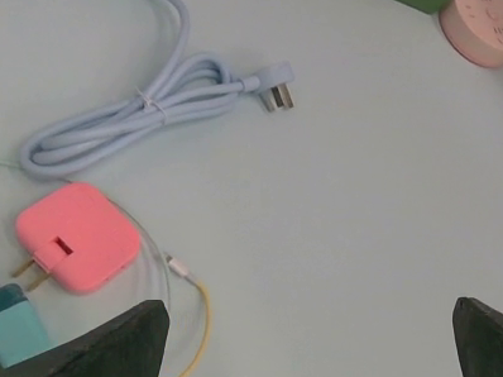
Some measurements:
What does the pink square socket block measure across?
0.065 m
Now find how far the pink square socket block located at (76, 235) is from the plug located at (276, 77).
0.195 m
